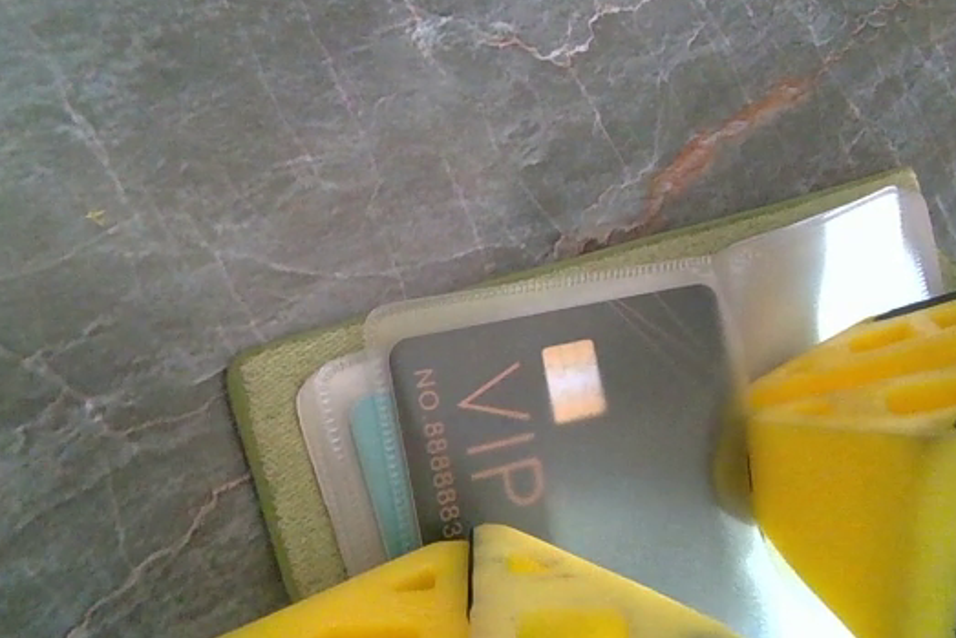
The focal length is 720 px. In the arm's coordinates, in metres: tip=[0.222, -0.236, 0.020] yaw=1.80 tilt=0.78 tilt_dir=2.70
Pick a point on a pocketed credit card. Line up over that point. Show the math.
Pocketed credit card: at (565, 425)
Going straight down, the gripper lands at: (441, 553)
Error right in the picture: about 0.015 m
Error up in the picture: about 0.018 m
Picture right, in the arm's axes = (cos(yaw), sin(yaw)) = (cos(1.80), sin(1.80)) = (-0.227, 0.974)
Picture up, in the arm's axes = (-sin(yaw), cos(yaw)) = (-0.974, -0.227)
Move = error right * picture right + error up * picture up = 0.015 * (-0.227, 0.974) + 0.018 * (-0.974, -0.227) = (-0.021, 0.011) m
Goal = tip + move = (0.222, -0.236) + (-0.021, 0.011) = (0.201, -0.225) m
Length of the move = sqrt((-0.021)^2 + 0.011^2) = 0.024 m
Lined up before moving (within 0.02 m)? 0.024 >= 0.02, so no
